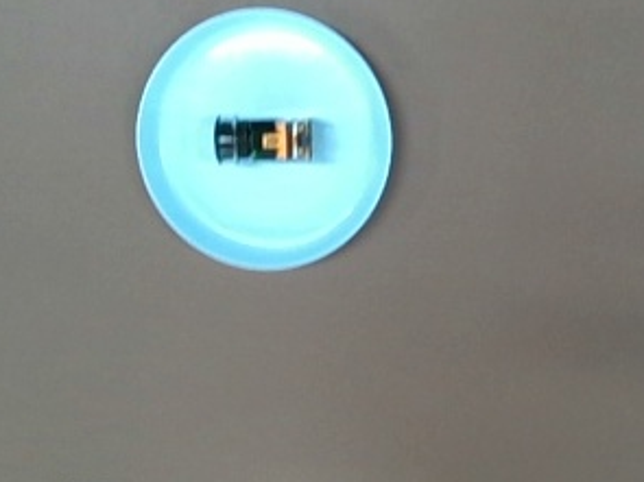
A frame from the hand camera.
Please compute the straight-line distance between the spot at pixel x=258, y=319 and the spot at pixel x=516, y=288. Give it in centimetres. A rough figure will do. approx 20 centimetres
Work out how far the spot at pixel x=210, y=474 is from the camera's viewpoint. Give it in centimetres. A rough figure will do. Looks like 68 centimetres.
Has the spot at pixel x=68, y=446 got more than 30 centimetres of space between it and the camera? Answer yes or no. yes
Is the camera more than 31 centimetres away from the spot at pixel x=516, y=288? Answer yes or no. yes
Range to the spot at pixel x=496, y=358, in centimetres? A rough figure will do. The camera is 62 centimetres from the spot at pixel x=496, y=358.
